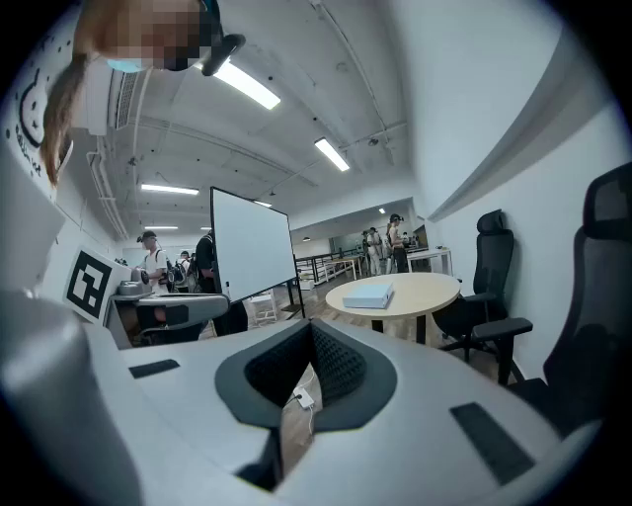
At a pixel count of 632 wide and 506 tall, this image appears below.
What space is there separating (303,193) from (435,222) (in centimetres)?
419.8

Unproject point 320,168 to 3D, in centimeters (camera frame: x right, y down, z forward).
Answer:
(27.6, -226.7, 391.4)

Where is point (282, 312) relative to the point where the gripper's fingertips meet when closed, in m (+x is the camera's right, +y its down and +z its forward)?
(-0.575, 1.287, 2.865)

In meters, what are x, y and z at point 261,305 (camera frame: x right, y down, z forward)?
(-1.266, 1.457, 3.594)

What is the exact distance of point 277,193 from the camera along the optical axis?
5353mm

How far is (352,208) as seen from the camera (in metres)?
4.264

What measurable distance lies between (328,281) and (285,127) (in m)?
4.875

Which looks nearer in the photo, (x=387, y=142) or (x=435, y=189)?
(x=435, y=189)

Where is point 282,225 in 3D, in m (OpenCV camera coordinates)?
(-0.367, -0.306, 1.943)

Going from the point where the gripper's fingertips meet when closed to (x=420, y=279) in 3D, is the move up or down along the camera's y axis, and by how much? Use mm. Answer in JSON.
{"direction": "down", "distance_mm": 194}

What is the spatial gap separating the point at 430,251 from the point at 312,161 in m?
3.463

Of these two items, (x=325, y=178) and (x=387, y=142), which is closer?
(x=387, y=142)

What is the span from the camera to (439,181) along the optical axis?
153.2 centimetres

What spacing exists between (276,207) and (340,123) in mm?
4317

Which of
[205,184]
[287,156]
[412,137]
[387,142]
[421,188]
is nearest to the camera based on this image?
[412,137]

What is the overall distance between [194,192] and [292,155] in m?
2.580

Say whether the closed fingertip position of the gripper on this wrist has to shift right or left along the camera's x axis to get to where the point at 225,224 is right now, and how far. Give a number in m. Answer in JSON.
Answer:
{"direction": "left", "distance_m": 0.661}

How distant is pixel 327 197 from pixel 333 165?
1.089m

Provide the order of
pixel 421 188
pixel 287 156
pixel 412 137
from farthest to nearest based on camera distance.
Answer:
pixel 287 156 → pixel 421 188 → pixel 412 137

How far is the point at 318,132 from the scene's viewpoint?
2.566 metres

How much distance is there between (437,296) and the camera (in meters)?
0.649

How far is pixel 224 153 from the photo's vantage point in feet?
9.182

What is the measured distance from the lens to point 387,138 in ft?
7.818

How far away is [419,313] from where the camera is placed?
0.575 meters

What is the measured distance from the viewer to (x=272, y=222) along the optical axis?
1.711 m

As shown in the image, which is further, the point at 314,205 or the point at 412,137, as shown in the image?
the point at 314,205

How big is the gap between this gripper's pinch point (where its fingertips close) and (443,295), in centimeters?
92.1
